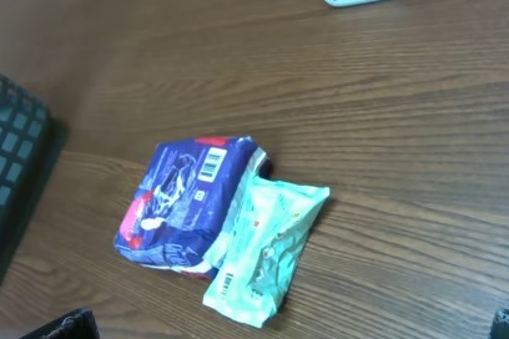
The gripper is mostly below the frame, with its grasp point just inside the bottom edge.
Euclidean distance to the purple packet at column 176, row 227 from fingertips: 28 cm
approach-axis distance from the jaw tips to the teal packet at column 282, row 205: 23 cm
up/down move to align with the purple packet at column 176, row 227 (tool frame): down 11 cm
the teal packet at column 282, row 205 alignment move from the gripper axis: left 1 cm, then down 9 cm
